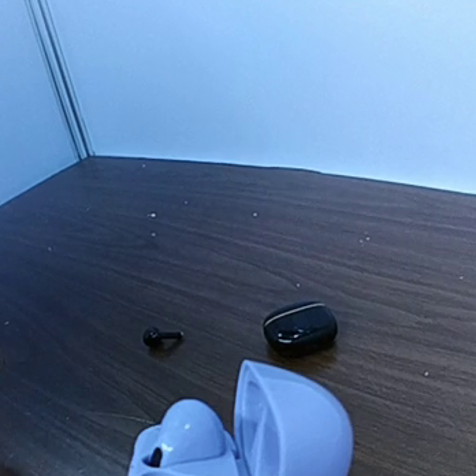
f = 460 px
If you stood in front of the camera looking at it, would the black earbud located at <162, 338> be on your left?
no
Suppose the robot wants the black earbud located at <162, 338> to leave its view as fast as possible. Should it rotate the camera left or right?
right
